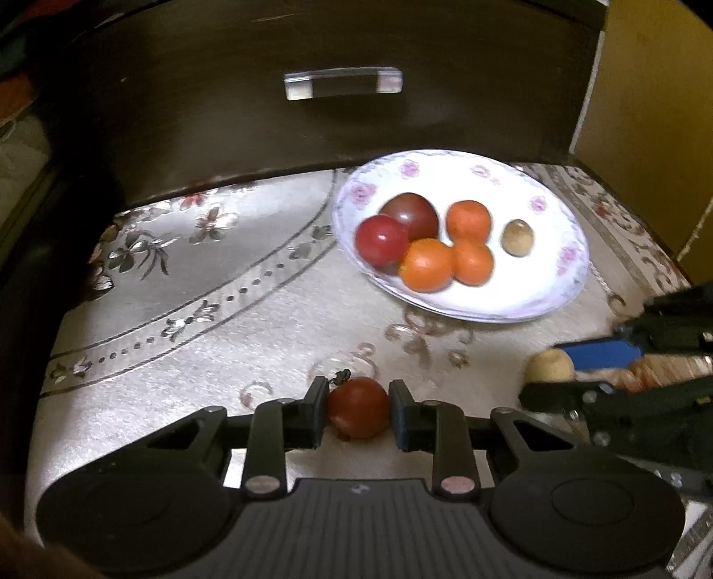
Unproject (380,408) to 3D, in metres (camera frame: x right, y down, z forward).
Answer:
(0.009, 0.043, 0.139)

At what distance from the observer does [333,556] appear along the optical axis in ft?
0.14

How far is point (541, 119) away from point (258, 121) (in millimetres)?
286

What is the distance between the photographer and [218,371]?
0.577ft

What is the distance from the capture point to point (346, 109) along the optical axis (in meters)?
0.25

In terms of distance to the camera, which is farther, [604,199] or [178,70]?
[604,199]

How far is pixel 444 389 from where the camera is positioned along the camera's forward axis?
17.3 centimetres

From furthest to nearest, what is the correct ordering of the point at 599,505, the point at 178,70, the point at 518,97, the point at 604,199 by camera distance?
the point at 604,199 > the point at 518,97 > the point at 178,70 > the point at 599,505

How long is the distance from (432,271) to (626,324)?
0.11 m

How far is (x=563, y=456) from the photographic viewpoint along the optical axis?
0.06m

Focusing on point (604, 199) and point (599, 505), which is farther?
point (604, 199)

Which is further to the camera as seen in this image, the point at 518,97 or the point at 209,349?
the point at 518,97

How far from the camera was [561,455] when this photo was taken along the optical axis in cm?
6.3

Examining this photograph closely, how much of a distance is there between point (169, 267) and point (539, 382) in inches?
10.22

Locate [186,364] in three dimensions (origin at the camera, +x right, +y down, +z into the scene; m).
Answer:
(-0.103, 0.033, 0.178)

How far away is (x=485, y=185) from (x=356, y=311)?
0.542ft

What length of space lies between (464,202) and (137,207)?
0.988 feet

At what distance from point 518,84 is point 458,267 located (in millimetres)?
221

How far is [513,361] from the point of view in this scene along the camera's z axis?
0.591 feet

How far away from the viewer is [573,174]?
31.2 centimetres

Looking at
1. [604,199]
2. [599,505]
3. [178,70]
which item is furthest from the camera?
[604,199]

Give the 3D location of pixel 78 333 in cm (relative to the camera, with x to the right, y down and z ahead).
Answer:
(-21.3, 1.9, 18.4)

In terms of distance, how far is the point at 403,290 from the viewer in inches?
7.31
